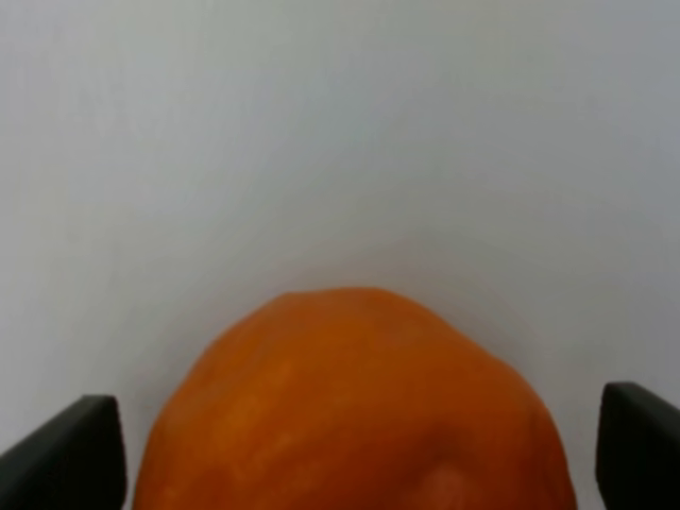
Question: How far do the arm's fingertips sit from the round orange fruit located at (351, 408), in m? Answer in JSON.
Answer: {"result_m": 0.031}

